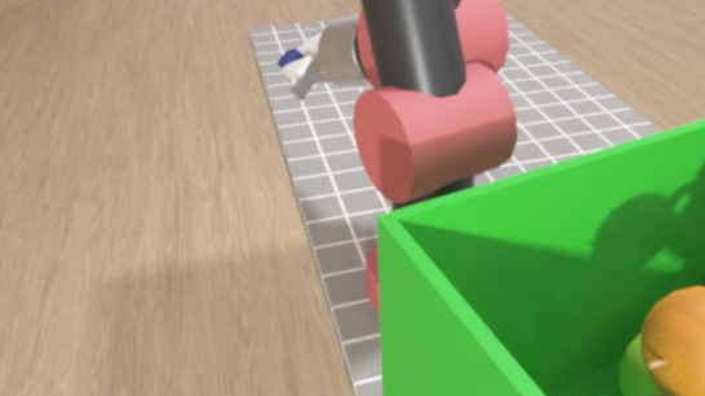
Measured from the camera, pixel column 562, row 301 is 480 mm away.
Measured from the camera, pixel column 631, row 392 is 480 mm away.
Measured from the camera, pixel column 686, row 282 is 540 mm away.
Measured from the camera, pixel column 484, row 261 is 422 mm away.
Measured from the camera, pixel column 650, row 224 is 478 mm away.
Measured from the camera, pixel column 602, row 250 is 469 mm away.
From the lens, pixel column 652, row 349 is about 329 mm away.
